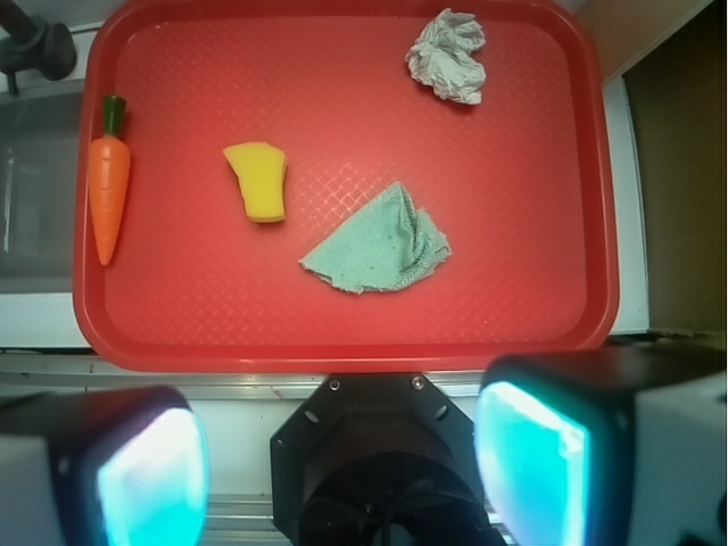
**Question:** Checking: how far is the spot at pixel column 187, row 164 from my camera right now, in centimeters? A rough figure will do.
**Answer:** approximately 30 cm

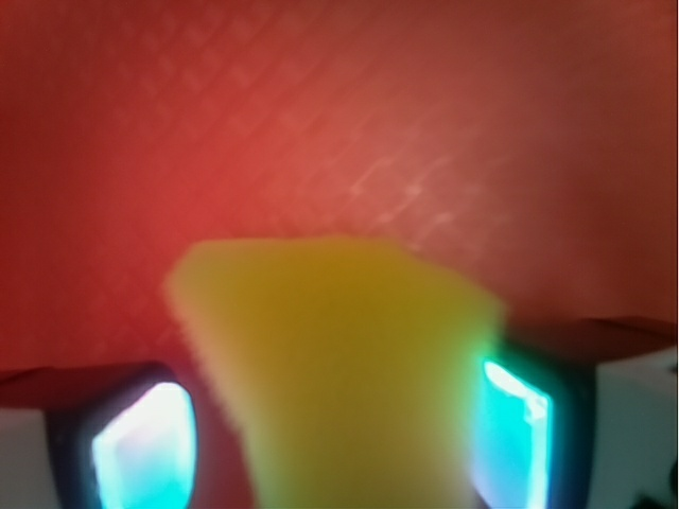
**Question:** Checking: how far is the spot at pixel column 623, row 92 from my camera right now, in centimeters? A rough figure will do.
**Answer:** approximately 8 cm

